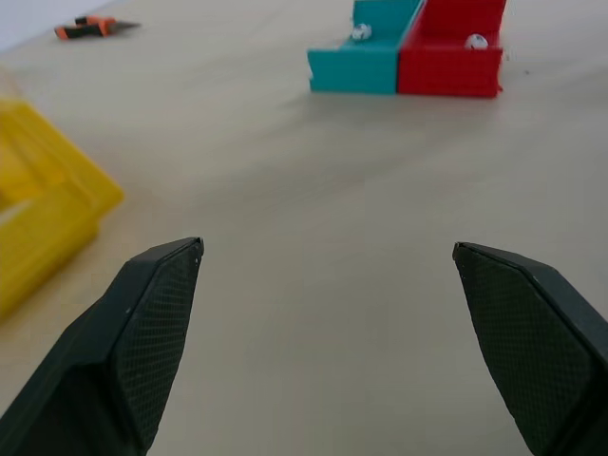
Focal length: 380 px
[INFO] point [467, 250] observed depth: 0.095 m
[INFO] spatial distance point [543, 424] to point [409, 61]: 0.268 m
[INFO] spatial distance point [21, 262] to point [467, 250]: 0.193 m
[INFO] point [459, 270] camera range: 0.099 m
[INFO] nearer to lens (point [490, 280] / point [112, 319]): point [112, 319]
[INFO] greater camera distance (point [543, 424], point [21, 262]): point [21, 262]
